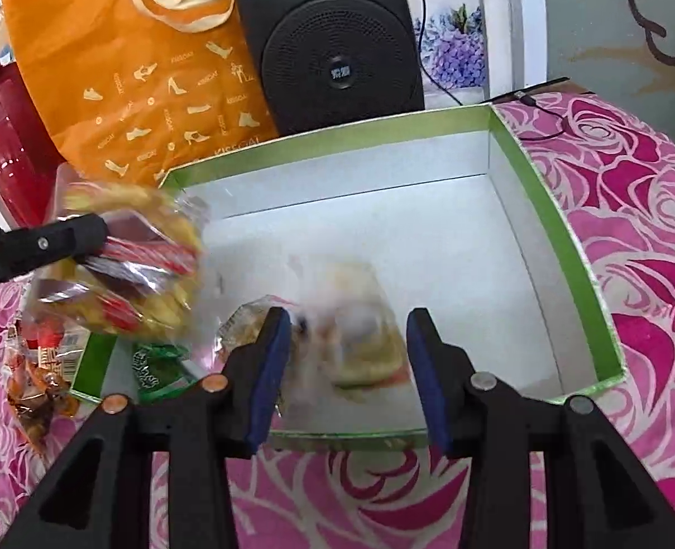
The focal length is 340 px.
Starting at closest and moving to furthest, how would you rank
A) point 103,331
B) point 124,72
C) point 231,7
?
point 103,331, point 231,7, point 124,72

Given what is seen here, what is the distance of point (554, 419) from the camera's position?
6.7cm

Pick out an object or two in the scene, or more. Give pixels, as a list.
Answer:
- blurred pastry packet [355,342]

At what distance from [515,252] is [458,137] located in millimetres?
98

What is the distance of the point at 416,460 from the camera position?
0.157 metres

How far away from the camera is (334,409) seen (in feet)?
0.615

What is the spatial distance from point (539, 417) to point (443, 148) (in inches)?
8.78

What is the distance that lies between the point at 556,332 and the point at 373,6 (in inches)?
9.31

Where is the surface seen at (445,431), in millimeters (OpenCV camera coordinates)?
(24, 36, 70)

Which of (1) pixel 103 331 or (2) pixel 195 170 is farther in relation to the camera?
(2) pixel 195 170

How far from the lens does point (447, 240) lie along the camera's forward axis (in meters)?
0.236

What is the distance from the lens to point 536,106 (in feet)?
1.040

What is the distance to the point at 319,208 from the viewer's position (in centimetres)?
29.1

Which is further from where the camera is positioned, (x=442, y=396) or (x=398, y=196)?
(x=398, y=196)

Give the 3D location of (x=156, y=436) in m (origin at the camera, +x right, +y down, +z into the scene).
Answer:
(-0.042, 0.040, 0.067)

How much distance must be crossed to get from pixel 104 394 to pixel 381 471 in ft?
0.565

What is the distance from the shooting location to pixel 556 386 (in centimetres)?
15.5

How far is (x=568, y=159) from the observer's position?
0.251 metres
